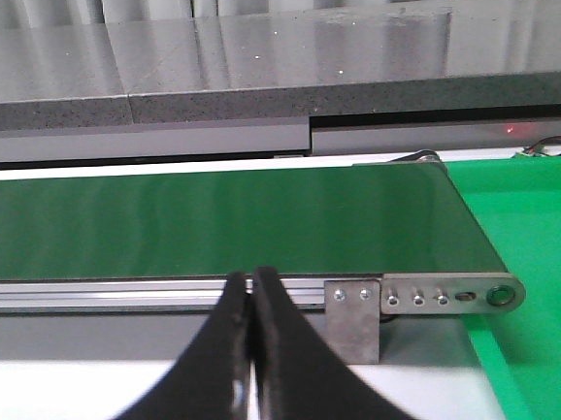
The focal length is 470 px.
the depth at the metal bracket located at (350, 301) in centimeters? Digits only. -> 27.1
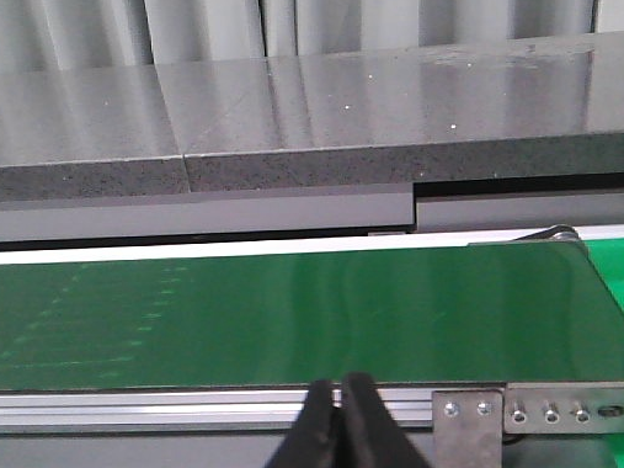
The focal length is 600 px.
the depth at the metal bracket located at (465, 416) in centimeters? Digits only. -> 27.1
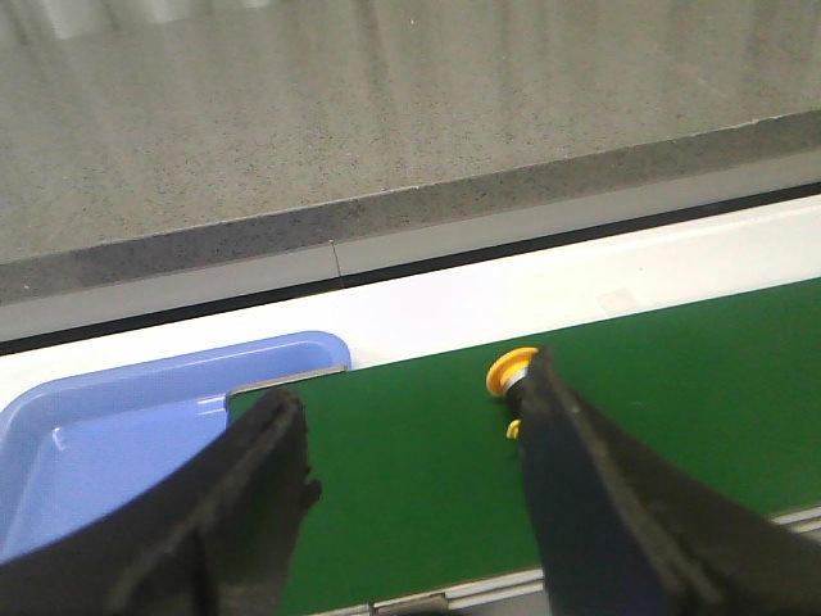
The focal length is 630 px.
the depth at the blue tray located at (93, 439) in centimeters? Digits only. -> 47.0
